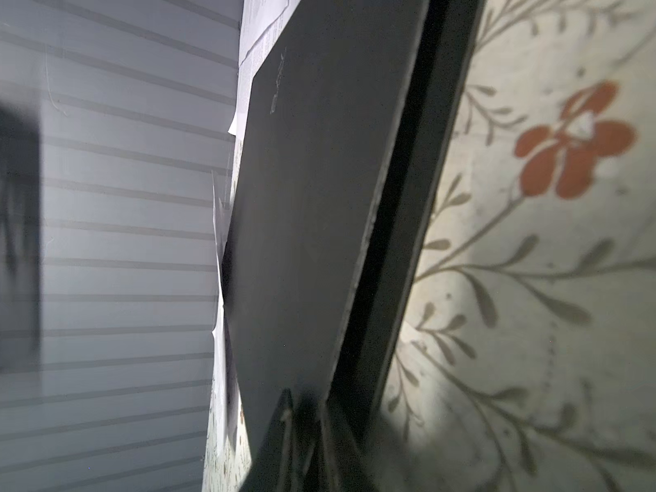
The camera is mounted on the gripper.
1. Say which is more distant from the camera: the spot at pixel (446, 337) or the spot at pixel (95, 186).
spot at pixel (95, 186)
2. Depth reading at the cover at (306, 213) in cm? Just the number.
12.1
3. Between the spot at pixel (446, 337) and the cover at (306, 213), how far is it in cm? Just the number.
7.1
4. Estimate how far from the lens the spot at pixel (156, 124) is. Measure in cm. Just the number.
42.2
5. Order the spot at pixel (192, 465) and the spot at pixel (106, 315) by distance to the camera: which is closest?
spot at pixel (106, 315)
